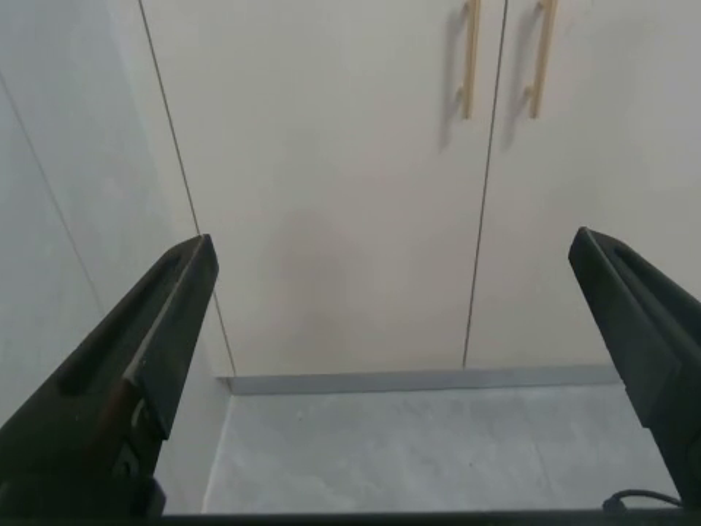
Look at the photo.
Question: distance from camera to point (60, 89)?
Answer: 428 mm

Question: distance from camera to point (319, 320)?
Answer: 740 mm

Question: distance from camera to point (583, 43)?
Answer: 519 mm

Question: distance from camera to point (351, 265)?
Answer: 681 mm

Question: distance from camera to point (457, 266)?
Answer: 681 mm

